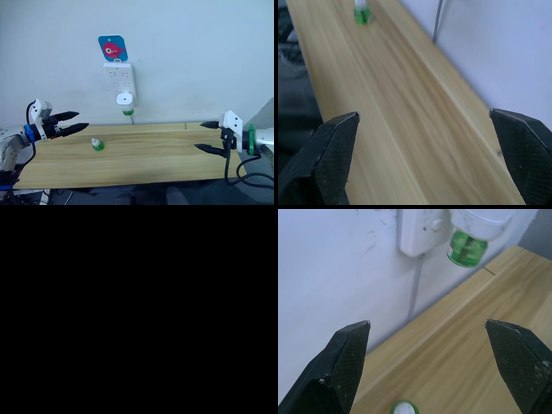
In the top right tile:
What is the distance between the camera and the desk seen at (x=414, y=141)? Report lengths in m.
0.362 m
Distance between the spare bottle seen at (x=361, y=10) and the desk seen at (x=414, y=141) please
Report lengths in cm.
37.3 cm
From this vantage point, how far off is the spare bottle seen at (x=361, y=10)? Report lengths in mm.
494 mm
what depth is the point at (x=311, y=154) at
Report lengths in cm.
6.2 cm
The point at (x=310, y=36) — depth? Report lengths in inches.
19.1 in
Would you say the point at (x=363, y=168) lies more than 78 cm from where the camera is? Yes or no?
no
